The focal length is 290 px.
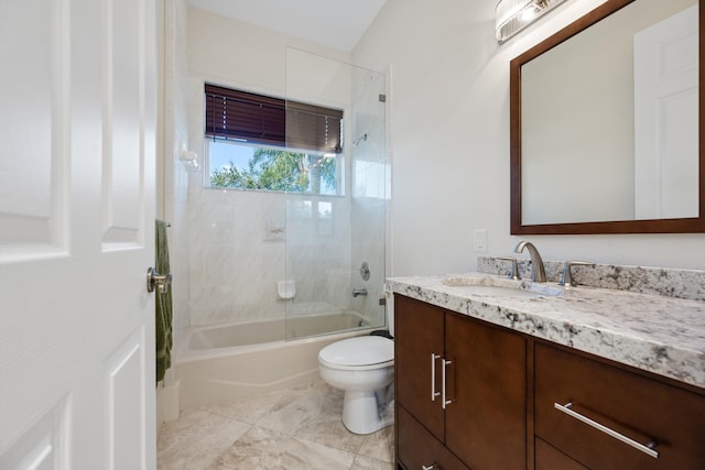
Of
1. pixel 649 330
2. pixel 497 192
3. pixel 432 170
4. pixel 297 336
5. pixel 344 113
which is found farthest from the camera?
pixel 344 113

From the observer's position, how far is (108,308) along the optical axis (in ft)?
1.73

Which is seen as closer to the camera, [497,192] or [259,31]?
[497,192]

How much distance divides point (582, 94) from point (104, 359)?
1.64 m

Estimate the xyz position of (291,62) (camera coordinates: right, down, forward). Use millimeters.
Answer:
(-497, -1406, 2322)

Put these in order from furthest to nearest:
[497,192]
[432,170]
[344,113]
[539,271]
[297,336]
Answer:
[344,113] > [297,336] > [432,170] > [497,192] > [539,271]

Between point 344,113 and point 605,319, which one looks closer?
point 605,319

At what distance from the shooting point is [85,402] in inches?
17.4

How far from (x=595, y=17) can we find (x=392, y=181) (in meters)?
1.39

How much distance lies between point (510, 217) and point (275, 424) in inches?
66.1

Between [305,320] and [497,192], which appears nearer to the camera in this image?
[497,192]

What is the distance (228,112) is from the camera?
2543 millimetres

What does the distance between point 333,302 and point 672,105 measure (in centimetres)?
221

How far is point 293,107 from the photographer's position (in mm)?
2406

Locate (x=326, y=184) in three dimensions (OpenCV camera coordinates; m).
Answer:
(-0.23, -0.44, 2.50)

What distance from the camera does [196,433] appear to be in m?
1.56

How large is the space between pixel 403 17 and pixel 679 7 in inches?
64.5

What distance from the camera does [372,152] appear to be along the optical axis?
2.47 meters

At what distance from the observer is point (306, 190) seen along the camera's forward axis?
7.91 ft

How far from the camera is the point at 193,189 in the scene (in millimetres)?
2377

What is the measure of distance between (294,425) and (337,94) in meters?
2.54

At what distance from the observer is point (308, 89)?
2.43 metres

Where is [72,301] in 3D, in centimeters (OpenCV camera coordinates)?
(-39, 9, 40)
